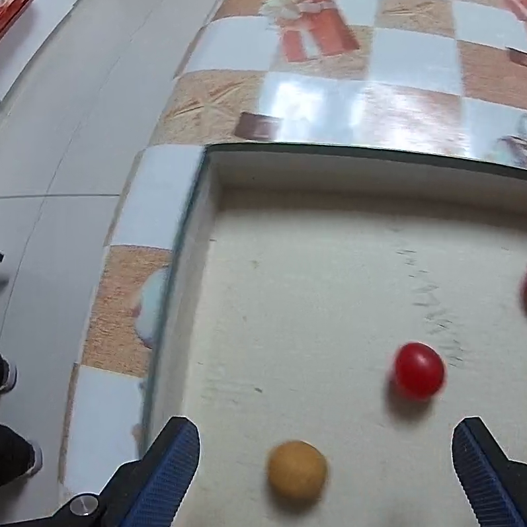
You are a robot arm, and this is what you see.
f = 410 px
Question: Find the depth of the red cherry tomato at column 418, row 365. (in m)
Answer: about 0.155 meters

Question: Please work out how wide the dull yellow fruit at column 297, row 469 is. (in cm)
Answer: about 2.2 centimeters

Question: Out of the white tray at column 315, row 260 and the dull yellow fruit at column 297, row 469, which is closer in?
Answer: the dull yellow fruit

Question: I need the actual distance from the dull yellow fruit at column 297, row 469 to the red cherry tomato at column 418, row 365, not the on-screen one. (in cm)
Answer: about 6.1 centimeters

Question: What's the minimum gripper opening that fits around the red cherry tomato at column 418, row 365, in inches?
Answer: about 0.8 inches

